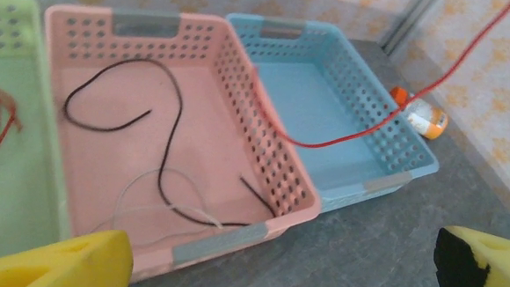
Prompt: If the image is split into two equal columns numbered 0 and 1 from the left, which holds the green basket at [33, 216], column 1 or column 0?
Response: Column 0.

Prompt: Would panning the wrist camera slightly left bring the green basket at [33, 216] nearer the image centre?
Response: Yes.

